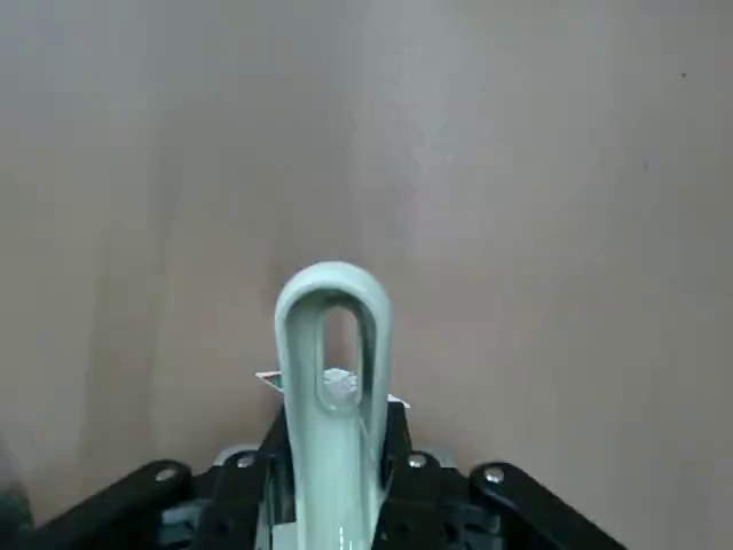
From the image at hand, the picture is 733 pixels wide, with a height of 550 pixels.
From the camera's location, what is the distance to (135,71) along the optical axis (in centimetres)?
24.4

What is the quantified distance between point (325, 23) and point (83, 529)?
0.828 ft

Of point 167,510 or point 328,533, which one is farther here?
point 328,533

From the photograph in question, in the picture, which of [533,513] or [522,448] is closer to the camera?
[533,513]

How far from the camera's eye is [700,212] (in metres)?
0.250

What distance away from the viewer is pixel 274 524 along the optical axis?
0.376ft

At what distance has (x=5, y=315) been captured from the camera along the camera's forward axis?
0.243 metres

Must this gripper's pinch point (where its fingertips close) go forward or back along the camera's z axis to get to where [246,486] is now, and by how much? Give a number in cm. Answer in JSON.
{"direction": "back", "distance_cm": 5.8}

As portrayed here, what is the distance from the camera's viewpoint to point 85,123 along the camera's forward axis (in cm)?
24.3

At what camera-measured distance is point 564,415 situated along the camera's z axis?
0.249 metres

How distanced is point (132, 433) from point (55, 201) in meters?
0.135

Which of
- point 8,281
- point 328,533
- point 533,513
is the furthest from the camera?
point 8,281

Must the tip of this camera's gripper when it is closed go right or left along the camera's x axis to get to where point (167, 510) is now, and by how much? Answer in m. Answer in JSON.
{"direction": "left", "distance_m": 0.036}

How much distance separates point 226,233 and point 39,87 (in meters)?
0.130

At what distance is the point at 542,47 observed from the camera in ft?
0.814

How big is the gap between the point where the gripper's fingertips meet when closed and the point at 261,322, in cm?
10.7

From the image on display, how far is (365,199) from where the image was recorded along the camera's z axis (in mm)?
247

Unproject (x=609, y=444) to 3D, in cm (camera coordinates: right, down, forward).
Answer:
(13.7, 9.2, 25.0)

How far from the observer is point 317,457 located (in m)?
0.141

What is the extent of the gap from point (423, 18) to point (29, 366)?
29.2 centimetres

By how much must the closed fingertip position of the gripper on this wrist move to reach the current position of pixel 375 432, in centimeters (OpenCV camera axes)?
(1.0, -0.5, -2.2)

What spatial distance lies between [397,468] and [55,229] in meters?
0.237

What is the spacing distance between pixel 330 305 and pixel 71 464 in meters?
0.213

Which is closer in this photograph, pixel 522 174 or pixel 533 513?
pixel 533 513

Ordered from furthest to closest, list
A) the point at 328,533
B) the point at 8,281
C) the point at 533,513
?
the point at 8,281 > the point at 328,533 > the point at 533,513

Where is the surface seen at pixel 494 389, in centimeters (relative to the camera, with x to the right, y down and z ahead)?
(7.0, 6.0, 24.8)

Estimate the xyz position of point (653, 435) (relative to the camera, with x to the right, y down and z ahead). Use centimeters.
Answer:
(16.2, 8.8, 25.0)
